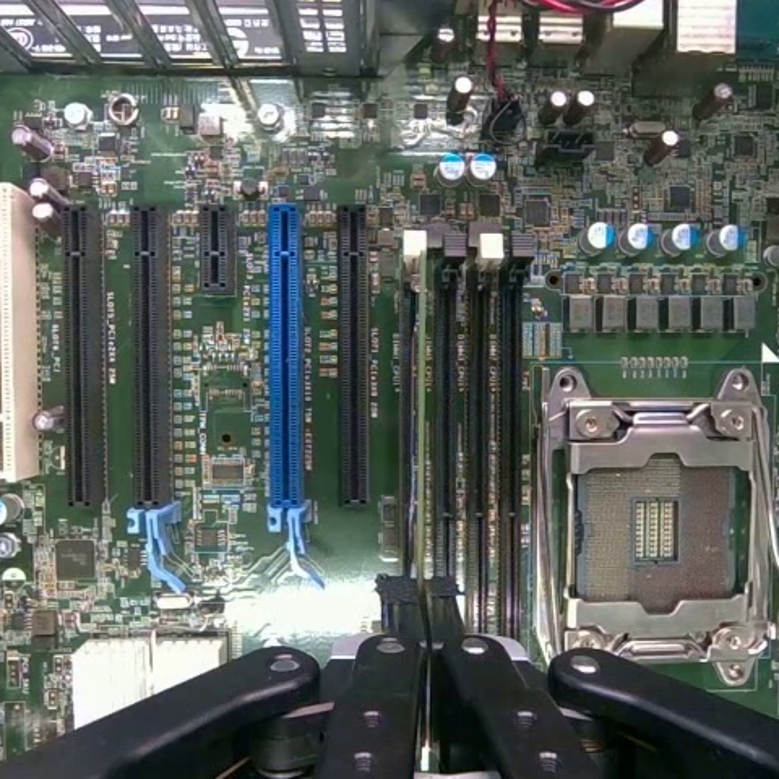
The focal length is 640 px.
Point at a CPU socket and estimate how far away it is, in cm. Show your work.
Position in the image: (656, 526)
Edge pixels: (661, 660), (663, 399)
Span in the image = sqrt((663 - 661)^2 + (660 - 399)^2) = 261 px
True span: about 8.4 cm
Distance = focal length * true span / span in the image = 640 * 8.4 / 261 = 20.6 cm
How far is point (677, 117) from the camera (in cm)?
20.4
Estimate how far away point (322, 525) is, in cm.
20.3
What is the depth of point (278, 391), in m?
0.196
